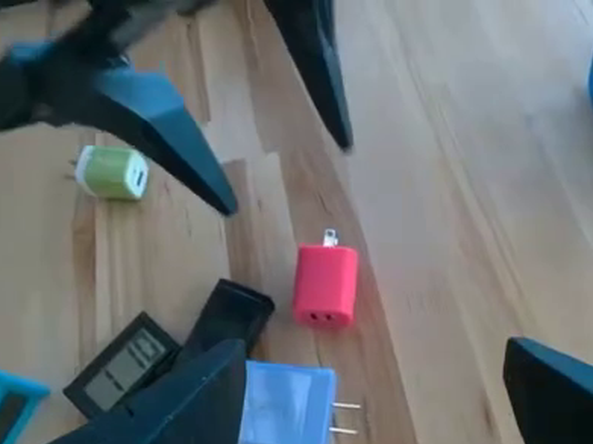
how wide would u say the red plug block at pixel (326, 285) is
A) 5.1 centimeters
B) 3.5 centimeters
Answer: B)
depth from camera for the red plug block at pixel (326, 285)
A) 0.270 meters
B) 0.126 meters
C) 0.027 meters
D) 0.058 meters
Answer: A)
